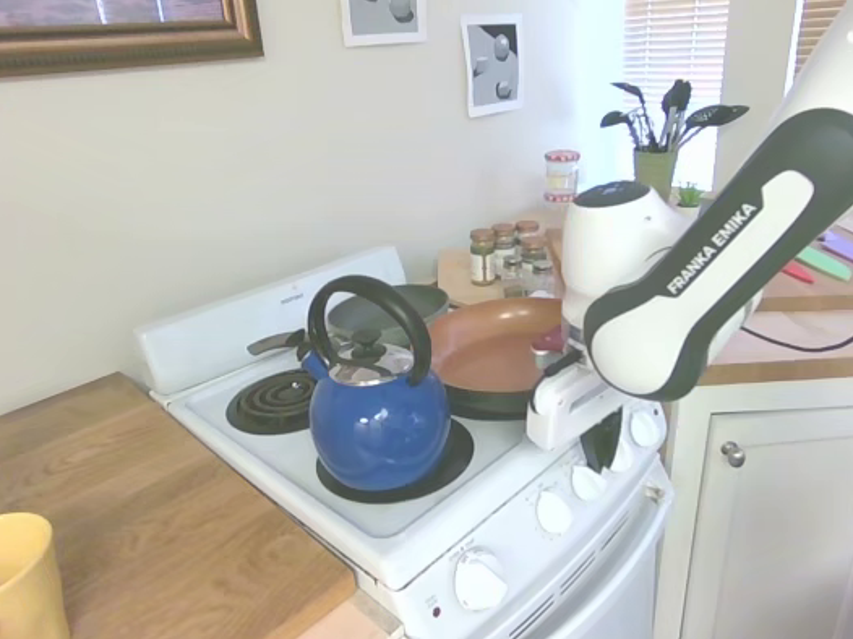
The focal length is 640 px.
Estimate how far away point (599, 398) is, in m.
0.661
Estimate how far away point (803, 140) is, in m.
0.368
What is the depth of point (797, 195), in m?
0.379
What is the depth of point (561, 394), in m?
0.619
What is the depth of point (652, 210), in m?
0.547
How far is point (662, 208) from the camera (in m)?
0.551
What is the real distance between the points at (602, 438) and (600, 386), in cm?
8.4
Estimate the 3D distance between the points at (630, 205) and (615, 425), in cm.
28.4
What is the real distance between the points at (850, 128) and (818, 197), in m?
0.040
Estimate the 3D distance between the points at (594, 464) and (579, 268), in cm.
27.8
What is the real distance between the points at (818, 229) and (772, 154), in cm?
5.2
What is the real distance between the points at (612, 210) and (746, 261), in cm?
15.6
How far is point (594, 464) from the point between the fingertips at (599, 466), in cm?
1.3
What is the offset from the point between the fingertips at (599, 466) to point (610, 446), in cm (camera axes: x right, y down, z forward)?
0.6, -2.9, -2.5
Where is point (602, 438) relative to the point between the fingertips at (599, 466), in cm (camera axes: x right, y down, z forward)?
-0.8, -4.2, -4.3
